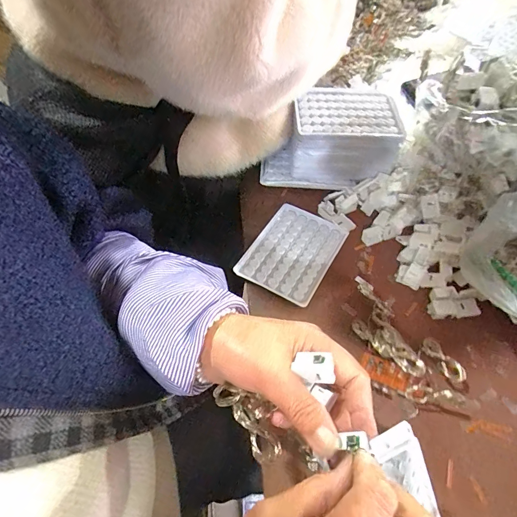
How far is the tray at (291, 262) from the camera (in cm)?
41.5
